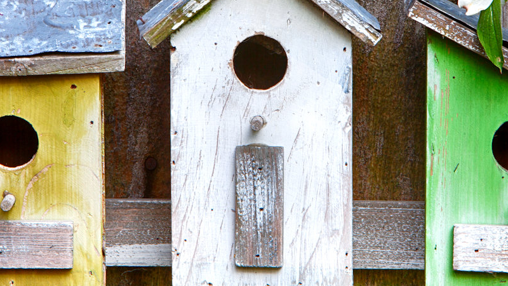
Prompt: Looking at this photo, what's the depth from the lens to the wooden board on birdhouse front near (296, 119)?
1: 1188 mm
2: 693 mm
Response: 2: 693 mm

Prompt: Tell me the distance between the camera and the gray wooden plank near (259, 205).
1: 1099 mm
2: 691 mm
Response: 2: 691 mm

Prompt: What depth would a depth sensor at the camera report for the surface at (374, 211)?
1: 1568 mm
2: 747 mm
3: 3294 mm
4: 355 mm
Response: 2: 747 mm

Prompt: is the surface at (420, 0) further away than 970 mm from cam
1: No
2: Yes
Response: 1: No

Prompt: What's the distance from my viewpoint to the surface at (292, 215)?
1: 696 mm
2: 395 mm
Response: 1: 696 mm

